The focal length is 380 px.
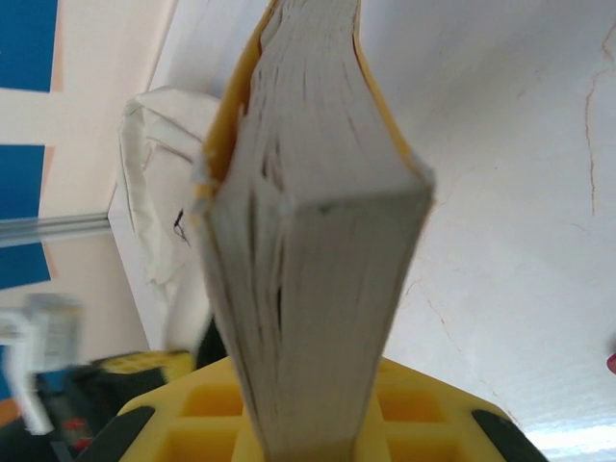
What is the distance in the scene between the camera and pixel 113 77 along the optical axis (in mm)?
608

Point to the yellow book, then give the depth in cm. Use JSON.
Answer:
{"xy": [308, 251], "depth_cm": 4.5}

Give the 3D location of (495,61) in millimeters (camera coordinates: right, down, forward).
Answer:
(117, -104, 230)

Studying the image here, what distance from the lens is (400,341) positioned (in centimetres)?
31.0

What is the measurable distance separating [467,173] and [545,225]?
57 mm

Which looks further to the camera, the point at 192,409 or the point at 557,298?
the point at 557,298

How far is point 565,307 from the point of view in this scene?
0.22m

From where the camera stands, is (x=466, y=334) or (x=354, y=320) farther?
(x=466, y=334)

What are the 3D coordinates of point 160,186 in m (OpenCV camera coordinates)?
(-0.186, -0.056, 0.484)

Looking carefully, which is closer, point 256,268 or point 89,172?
point 256,268

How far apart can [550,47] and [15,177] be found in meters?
0.84

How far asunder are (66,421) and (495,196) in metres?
0.29

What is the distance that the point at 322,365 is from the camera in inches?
1.96

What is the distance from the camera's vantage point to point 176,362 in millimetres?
280

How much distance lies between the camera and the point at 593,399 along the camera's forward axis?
0.21 metres

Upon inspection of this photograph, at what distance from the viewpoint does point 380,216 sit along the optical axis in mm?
44

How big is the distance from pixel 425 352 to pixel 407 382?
0.24 metres

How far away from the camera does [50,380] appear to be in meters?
0.23
